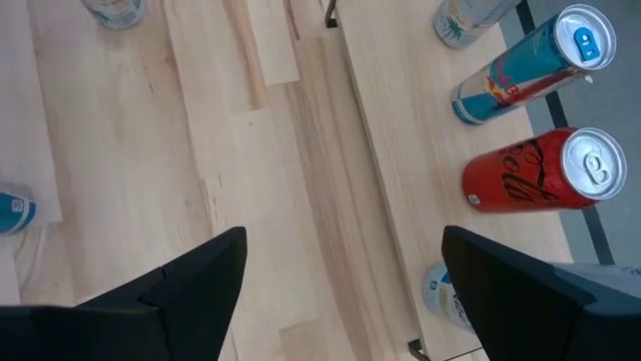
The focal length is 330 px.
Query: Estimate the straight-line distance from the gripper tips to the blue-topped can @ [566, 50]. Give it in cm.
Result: roughly 24.3 cm
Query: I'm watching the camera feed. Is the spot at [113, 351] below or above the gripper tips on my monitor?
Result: below
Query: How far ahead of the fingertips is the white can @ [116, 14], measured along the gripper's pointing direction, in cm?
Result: roughly 28.0 cm
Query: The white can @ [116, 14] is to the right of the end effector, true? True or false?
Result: false
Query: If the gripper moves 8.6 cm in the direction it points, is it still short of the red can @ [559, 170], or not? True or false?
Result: true
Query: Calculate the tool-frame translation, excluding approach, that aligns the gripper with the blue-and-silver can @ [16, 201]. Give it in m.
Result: left 0.286 m, down 0.064 m
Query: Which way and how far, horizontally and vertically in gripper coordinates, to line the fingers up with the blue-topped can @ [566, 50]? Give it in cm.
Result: right 17.2 cm, up 6.3 cm
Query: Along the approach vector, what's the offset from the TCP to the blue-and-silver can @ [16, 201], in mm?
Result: roughly 174 mm
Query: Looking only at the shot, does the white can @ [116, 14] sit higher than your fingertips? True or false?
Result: true
